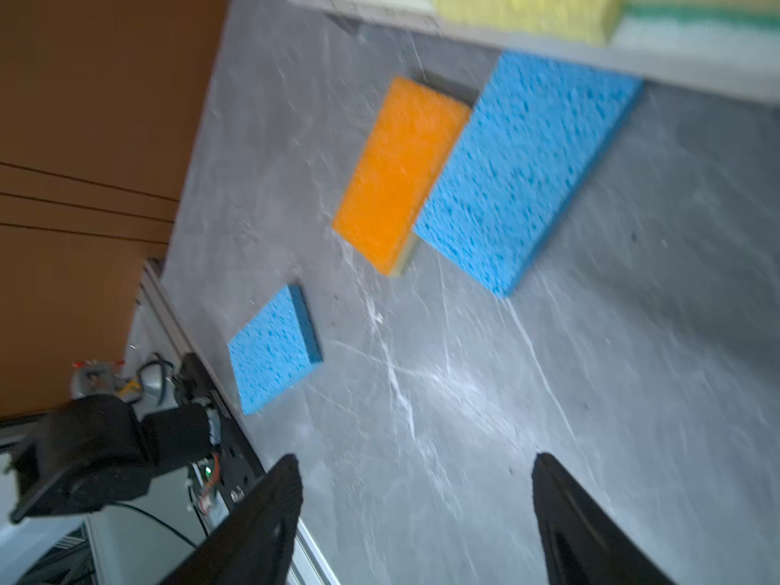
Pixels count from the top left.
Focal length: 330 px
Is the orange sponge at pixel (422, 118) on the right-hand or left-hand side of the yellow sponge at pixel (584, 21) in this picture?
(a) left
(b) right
a

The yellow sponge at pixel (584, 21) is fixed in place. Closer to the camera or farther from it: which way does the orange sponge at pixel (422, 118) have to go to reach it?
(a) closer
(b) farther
a

